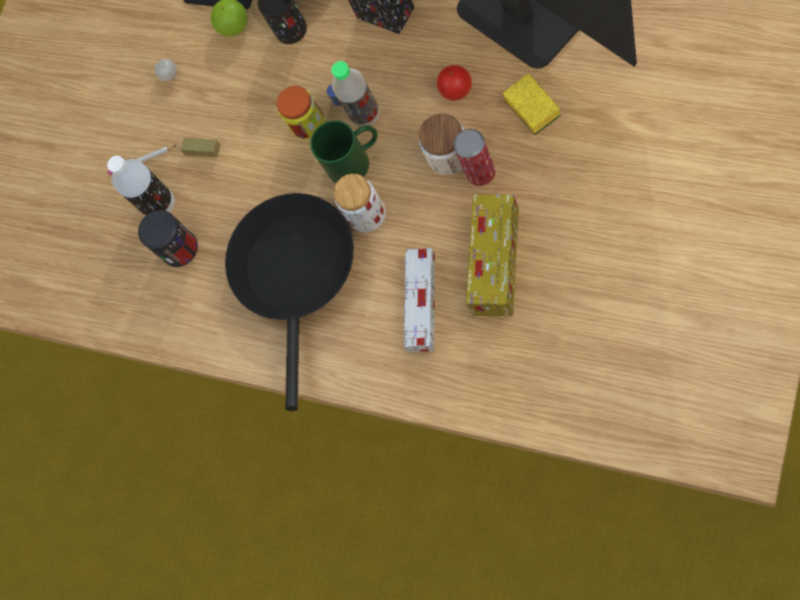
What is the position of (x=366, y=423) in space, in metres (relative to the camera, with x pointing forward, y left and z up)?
(2.961, 0.080, -0.293)

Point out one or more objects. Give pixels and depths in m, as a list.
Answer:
- box (492, 255): 2.106 m
- jar (299, 111): 2.245 m

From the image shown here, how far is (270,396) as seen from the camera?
303.7 centimetres

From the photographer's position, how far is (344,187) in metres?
2.156

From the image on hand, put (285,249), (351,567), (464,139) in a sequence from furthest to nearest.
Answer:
(351,567)
(285,249)
(464,139)

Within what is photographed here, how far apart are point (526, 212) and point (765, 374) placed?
19.36 inches

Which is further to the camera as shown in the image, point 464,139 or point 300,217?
point 300,217

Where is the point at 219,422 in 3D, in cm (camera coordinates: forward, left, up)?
(304.6, 44.1, -29.9)

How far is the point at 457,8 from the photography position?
2.336 m

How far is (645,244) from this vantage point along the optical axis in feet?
6.971

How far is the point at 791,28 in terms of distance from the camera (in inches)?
86.05

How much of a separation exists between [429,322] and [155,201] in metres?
0.570

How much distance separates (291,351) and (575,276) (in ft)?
1.654

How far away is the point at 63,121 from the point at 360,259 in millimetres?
698

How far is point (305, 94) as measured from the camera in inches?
88.68

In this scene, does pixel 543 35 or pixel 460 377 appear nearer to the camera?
pixel 460 377

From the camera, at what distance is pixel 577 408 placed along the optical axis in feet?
6.773

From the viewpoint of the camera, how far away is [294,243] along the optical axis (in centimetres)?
226.8
